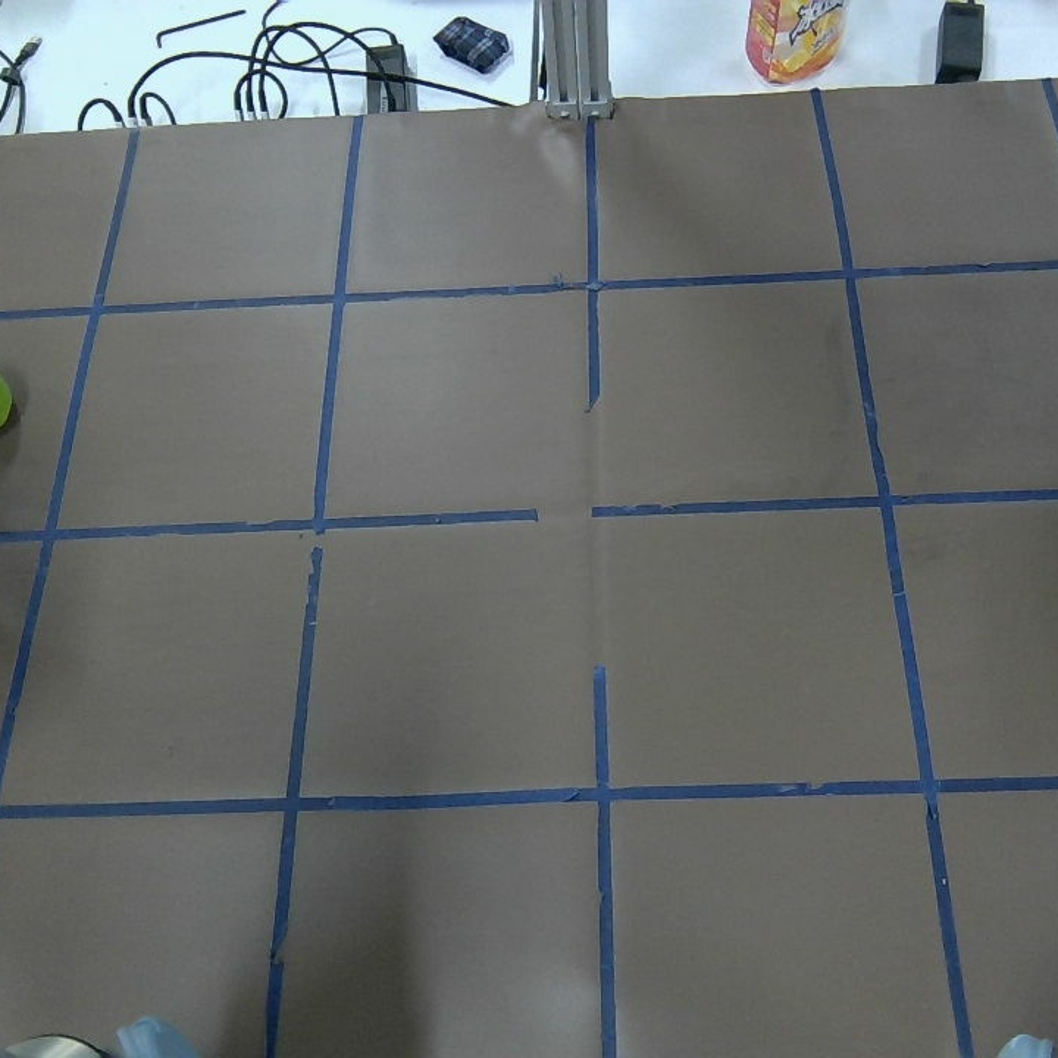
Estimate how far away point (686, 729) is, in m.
0.800
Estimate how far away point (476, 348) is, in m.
0.958
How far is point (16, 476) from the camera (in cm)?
93.2
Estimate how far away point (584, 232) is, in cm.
100.8
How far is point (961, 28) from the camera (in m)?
1.171
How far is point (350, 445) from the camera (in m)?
0.928
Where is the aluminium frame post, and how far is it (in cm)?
(576, 33), 97.5 cm
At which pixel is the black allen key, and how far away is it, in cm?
(225, 16), 128.4 cm
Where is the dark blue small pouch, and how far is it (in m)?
(479, 46), 1.204 m
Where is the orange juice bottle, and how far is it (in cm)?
(785, 40), 116.3 cm
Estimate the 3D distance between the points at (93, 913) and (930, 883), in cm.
62.1
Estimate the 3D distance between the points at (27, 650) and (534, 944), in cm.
49.0
